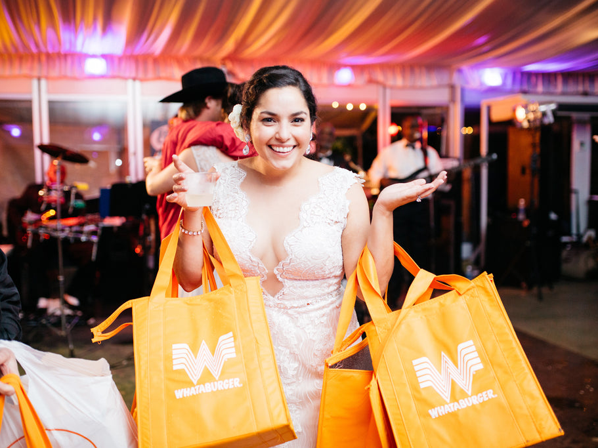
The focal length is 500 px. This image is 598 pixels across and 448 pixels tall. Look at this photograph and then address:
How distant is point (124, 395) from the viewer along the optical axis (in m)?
3.20

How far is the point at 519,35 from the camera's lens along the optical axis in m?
5.56

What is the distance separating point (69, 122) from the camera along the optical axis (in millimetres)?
6513

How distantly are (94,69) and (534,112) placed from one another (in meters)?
5.32

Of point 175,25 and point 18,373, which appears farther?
point 175,25

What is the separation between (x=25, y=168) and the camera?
650cm

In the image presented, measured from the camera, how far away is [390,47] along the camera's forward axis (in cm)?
587

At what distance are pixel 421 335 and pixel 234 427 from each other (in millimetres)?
490

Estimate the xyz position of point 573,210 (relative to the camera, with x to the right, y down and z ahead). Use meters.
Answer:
(4.51, -0.22, 8.21)

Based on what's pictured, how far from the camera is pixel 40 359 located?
1261mm

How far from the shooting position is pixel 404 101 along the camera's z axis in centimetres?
719

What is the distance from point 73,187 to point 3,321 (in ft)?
14.0

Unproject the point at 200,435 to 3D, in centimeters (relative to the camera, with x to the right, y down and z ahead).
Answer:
(-22, 47, 110)

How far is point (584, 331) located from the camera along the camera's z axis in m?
4.57

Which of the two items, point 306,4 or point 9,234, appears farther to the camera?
point 9,234

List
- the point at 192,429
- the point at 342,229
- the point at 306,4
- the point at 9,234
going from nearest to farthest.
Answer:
1. the point at 192,429
2. the point at 342,229
3. the point at 306,4
4. the point at 9,234

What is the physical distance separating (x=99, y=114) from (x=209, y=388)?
247 inches

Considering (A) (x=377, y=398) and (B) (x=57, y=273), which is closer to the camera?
(A) (x=377, y=398)

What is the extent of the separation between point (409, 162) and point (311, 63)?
1876mm

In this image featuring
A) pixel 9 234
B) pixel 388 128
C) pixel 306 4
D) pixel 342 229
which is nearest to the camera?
pixel 342 229

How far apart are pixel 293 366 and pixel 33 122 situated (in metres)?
6.09

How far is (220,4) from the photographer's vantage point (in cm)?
456

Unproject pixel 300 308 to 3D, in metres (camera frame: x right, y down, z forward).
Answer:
(0.00, 0.28, 1.63)
